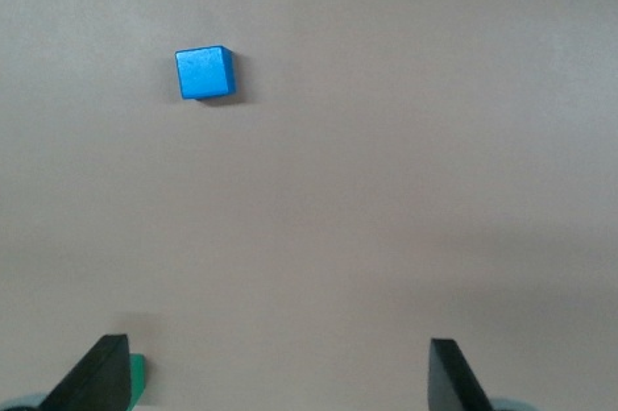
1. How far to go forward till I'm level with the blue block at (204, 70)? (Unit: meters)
Approximately 0.376 meters.
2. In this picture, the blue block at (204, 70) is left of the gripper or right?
Left.
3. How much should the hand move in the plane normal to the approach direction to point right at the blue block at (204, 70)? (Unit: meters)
0.102 meters to the left and 0.115 meters up.
